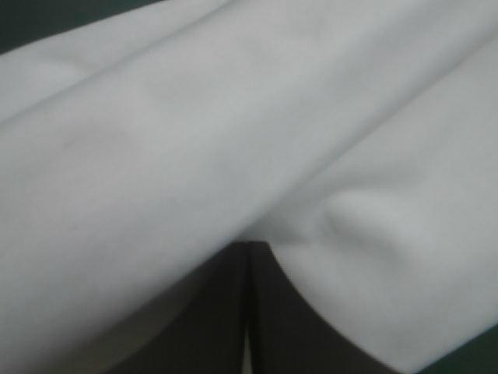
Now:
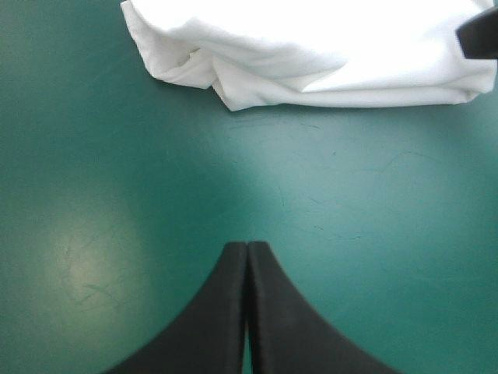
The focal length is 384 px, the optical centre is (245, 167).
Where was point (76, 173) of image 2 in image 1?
out of view
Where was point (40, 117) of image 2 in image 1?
out of view
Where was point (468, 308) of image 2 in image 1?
out of view
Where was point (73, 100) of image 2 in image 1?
out of view
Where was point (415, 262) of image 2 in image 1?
out of view
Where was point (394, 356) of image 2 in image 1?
out of view
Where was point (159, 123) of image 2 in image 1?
out of view
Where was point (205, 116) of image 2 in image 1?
out of view
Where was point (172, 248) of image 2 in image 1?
out of view
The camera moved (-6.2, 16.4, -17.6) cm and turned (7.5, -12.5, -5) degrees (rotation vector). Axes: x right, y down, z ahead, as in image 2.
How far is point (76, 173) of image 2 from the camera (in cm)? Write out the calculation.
In image 1: out of view, so can't triangulate
Estimated depth: about 28.6 cm
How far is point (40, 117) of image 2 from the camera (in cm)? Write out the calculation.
In image 1: out of view, so can't triangulate
Estimated depth: about 28.4 cm
